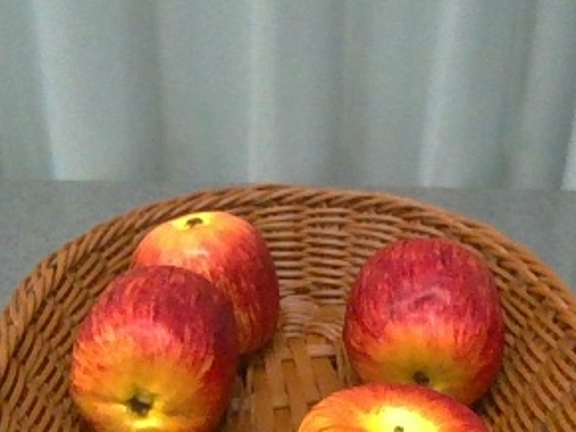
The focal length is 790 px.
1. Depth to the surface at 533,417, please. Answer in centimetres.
31.1 centimetres, roughly.
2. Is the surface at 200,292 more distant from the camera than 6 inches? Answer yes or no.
yes
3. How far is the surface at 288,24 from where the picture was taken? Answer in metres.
0.618 metres from the camera.
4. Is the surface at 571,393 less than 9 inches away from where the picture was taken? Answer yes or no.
no
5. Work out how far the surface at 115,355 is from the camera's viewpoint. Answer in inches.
It's roughly 11.4 inches from the lens.
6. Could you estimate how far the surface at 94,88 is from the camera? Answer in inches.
Estimated at 25.3 inches.
